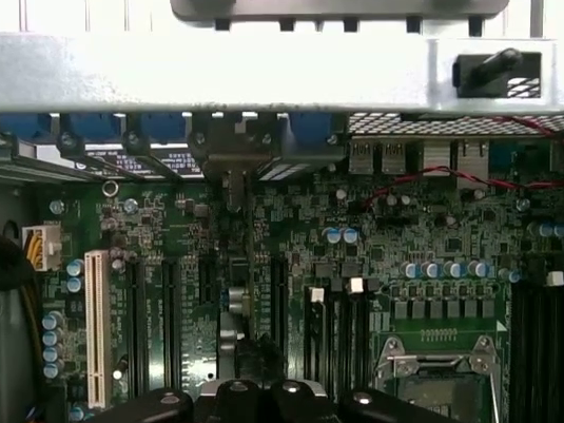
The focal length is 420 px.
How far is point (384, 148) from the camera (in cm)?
22.1
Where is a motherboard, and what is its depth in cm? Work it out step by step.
Pixel: (378, 287)
Endpoints: (42, 286), (512, 303)
Size in the image = √((512 - 42)² + (303 - 286)²) = 470 px
Real size ≈ 27.4 cm
Depth = focal length × real size / size in the image = 420 × 27.4 / 470 = 24.5 cm
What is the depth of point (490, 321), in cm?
24.3
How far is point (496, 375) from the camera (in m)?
0.24
